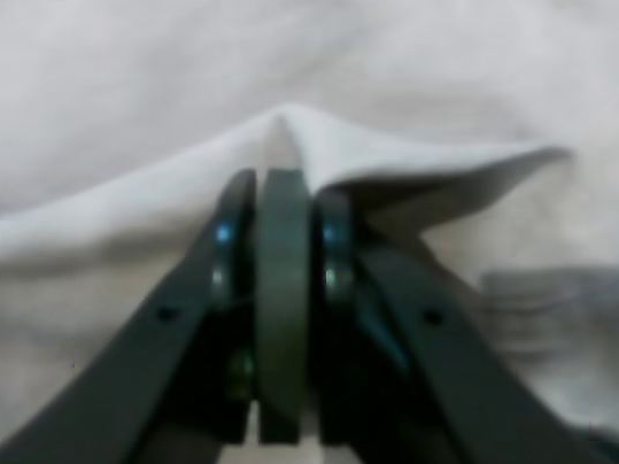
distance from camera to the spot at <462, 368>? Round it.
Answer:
about 7 centimeters
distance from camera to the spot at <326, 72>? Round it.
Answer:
about 16 centimeters
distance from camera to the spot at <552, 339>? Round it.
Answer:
about 14 centimeters
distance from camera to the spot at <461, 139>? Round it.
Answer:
about 14 centimeters
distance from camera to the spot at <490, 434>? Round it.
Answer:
about 6 centimeters
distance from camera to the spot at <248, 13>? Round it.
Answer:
about 17 centimeters
